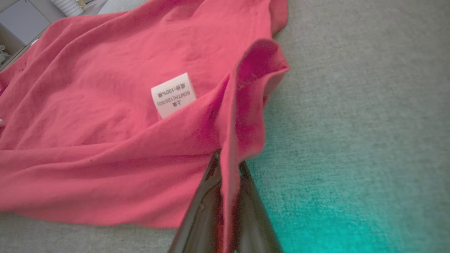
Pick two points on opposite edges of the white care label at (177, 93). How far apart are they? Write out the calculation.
True span ≈ 2.5 cm
Opposite edges: (155, 104), (192, 87)
Apparent span = √((192 − 155)² + (104 − 87)²) = 41 px
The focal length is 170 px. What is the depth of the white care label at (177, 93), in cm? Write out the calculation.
Depth = focal length × true span ÷ apparent span = 170 × 2.5 ÷ 41 = 10.4 cm
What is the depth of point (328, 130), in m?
0.091
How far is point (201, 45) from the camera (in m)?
0.133
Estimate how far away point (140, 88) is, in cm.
12.6
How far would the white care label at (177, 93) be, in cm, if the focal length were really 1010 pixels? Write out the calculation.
Depth = focal length × true span ÷ apparent span = 1010 × 2.5 ÷ 41 = 61.6 cm
